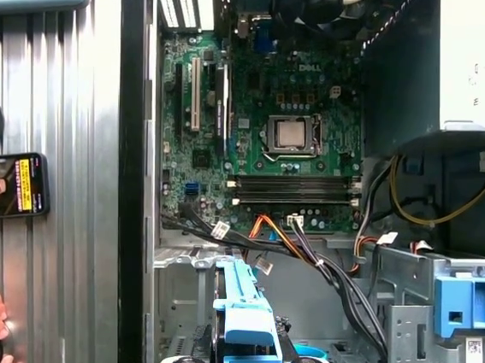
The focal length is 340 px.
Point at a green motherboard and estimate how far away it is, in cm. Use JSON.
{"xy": [286, 113], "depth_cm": 41.4}
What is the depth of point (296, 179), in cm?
40.9
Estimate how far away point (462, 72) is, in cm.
27.2
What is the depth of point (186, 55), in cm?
41.6
